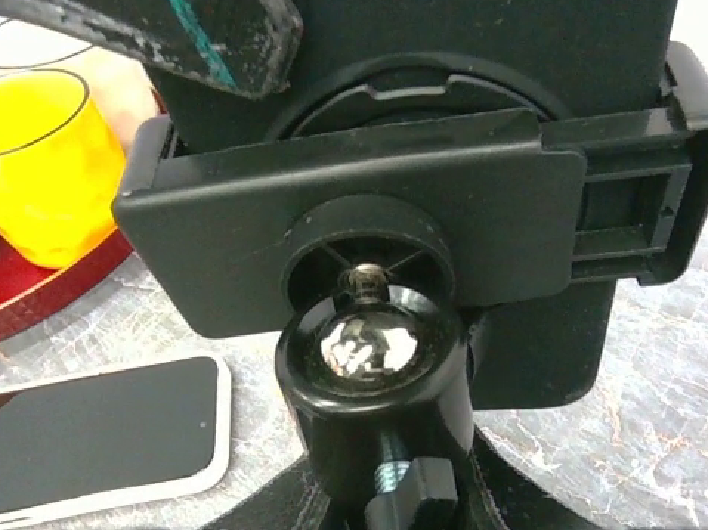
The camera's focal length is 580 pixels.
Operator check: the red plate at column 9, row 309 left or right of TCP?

left

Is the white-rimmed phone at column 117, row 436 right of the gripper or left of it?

left

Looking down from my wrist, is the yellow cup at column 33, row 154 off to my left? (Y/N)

Y

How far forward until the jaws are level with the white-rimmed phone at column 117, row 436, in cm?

6.6 centimetres

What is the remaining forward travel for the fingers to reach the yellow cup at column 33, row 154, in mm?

186 millimetres

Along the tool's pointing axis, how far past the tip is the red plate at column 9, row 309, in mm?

140 millimetres

